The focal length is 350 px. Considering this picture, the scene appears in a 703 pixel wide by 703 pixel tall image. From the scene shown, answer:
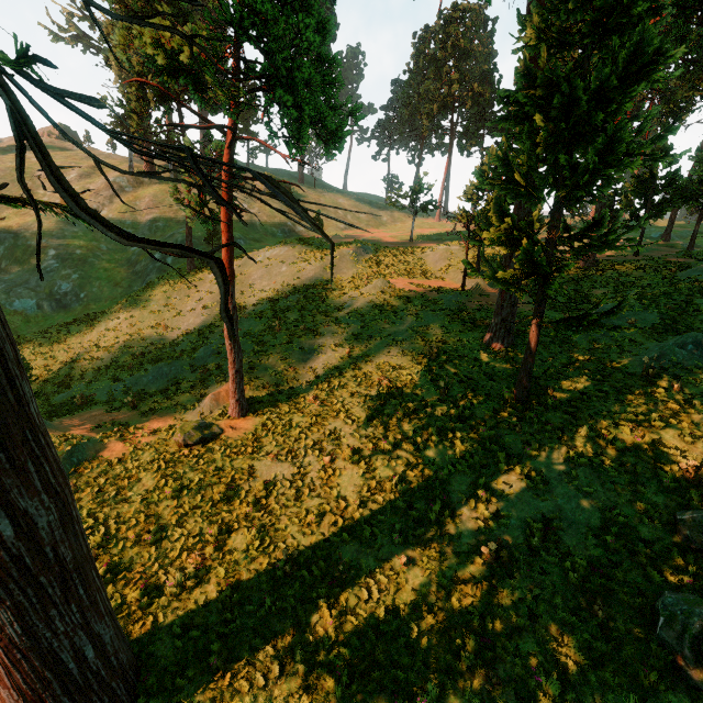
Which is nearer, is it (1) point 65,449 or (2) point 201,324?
(1) point 65,449

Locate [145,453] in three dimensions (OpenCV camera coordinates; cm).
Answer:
(-840, 415, 1434)

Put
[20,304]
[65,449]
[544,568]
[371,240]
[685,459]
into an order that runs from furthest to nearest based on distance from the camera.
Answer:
[371,240], [20,304], [65,449], [685,459], [544,568]

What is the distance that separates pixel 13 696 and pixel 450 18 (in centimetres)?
7376

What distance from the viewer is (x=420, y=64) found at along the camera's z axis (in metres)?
61.6

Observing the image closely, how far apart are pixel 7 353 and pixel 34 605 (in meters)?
4.25

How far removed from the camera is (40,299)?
32.2 m

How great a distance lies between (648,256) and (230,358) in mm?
35005

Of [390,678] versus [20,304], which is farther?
[20,304]

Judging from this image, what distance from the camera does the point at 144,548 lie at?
1094 cm

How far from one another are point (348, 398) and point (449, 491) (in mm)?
6719

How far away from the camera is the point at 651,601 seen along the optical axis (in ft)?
22.8

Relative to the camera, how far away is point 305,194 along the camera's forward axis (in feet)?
195

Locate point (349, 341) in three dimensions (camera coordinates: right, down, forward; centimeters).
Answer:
(-9, -59, 2003)

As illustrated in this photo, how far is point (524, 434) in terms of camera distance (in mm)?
11523

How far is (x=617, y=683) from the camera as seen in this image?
600 centimetres

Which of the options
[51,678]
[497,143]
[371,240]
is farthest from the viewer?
[497,143]

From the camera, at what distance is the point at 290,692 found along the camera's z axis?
7367mm

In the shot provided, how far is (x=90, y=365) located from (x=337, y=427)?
2207 centimetres

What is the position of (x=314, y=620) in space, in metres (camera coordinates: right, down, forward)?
(-0.89, 6.51, 8.52)

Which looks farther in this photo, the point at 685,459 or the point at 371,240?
the point at 371,240

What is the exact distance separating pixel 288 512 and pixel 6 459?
781 cm

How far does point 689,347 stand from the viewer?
13383mm
